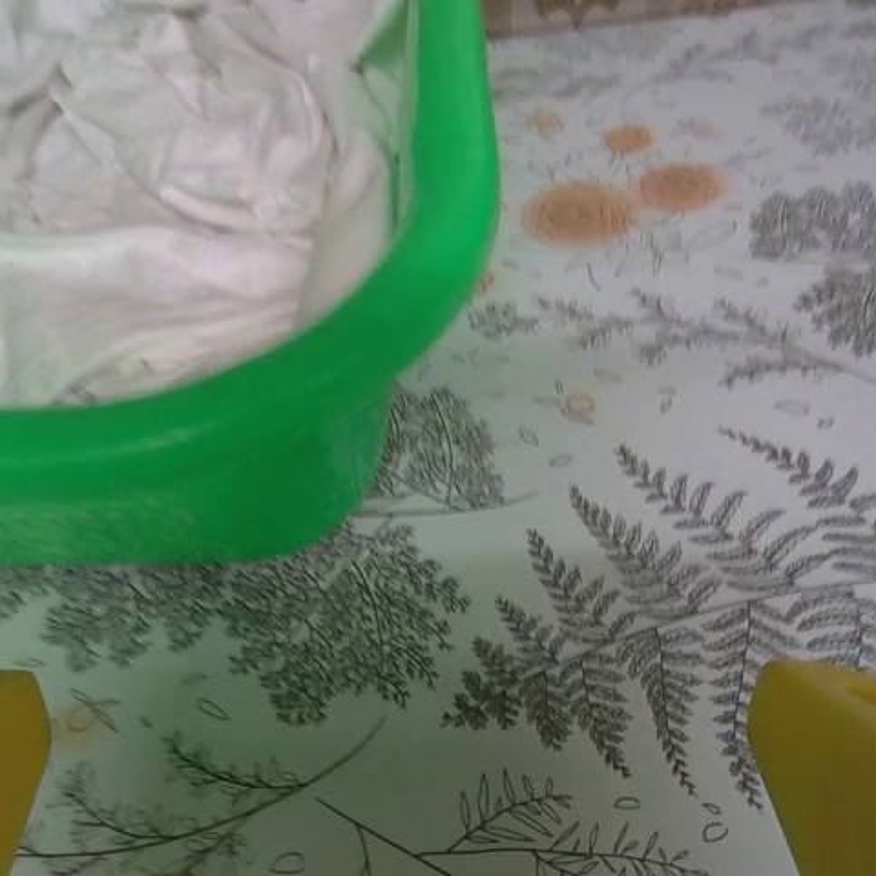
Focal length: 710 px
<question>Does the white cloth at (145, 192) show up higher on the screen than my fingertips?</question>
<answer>yes</answer>
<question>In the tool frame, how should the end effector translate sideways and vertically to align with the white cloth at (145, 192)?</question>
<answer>95 mm to the left / 38 mm up</answer>
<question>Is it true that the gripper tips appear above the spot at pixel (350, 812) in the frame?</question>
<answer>yes</answer>
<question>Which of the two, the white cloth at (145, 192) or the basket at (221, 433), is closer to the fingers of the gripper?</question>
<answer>basket</answer>
